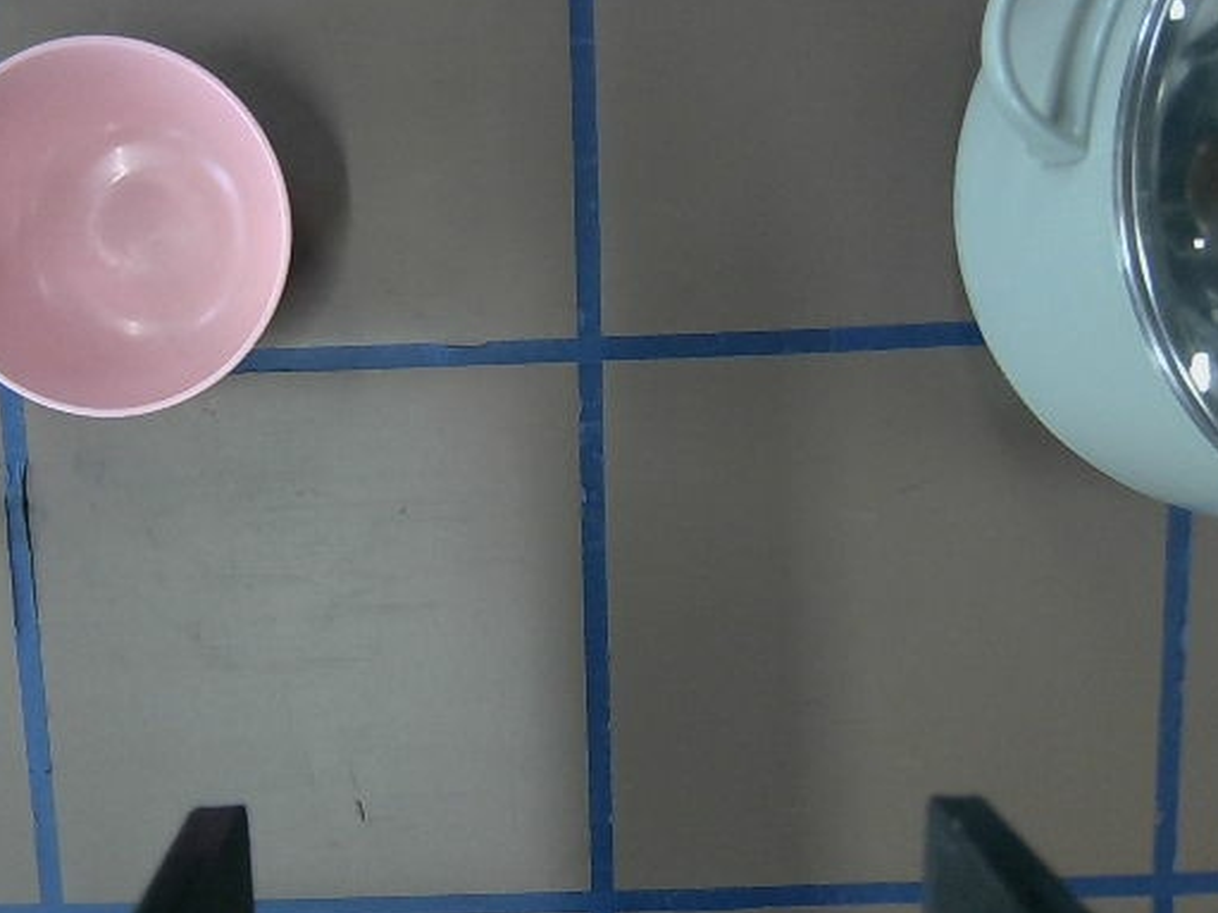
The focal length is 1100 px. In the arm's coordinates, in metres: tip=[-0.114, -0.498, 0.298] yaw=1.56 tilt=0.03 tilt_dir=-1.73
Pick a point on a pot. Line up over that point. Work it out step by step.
Pot: pixel (1102, 151)
Spot straight below the gripper: (546, 496)
Gap right in the picture: about 0.156 m
Gap up in the picture: about 0.120 m
Picture right, in the arm's axes = (cos(yaw), sin(yaw)) = (cos(1.56), sin(1.56)) = (0.011, 1.000)
Picture up, in the arm's axes = (-sin(yaw), cos(yaw)) = (-1.000, 0.011)
Move = gap right * picture right + gap up * picture up = 0.156 * (0.011, 1.000) + 0.120 * (-1.000, 0.011) = (-0.118, 0.157) m
New position = tip + move = (-0.114, -0.498) + (-0.118, 0.157) = (-0.232, -0.341) m
Length of the move = sqrt((-0.118)^2 + 0.157^2) = 0.196 m
Lined up before the move (within 0.02 m)? 0.196 >= 0.02, so no
